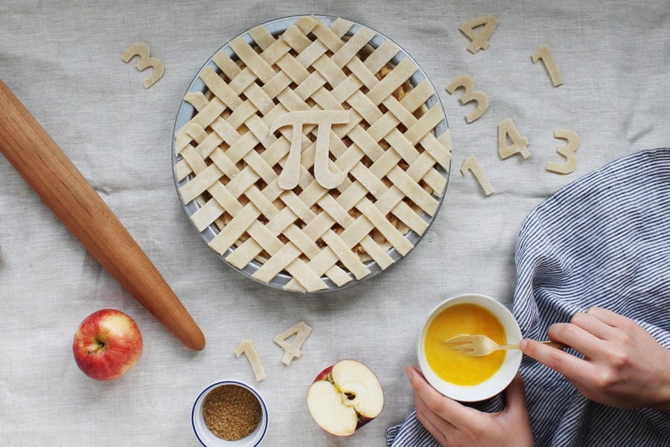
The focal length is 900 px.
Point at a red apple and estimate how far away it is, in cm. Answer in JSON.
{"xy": [345, 397], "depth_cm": 84.7}
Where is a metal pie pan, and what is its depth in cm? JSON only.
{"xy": [190, 113], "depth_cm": 84.0}
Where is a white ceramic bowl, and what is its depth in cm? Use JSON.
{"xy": [496, 378], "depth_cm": 83.7}
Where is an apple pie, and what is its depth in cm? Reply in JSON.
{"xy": [311, 153], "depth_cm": 83.2}
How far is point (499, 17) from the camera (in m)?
0.890
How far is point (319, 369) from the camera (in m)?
0.886
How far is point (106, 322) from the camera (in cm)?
85.4
